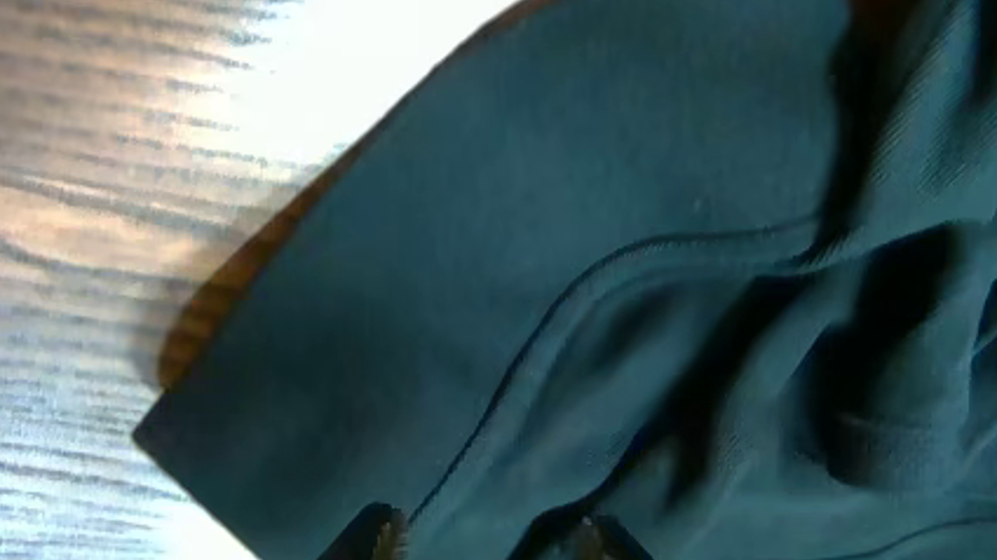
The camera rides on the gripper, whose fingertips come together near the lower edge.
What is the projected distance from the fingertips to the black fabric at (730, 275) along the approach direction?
Roughly 7.0 cm
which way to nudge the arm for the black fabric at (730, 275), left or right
Right
